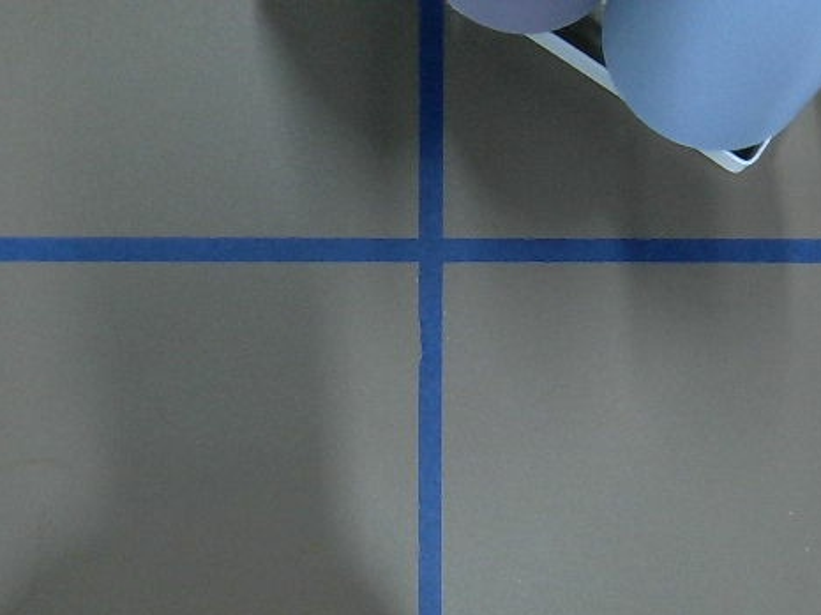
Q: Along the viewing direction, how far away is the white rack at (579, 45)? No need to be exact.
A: 328 millimeters
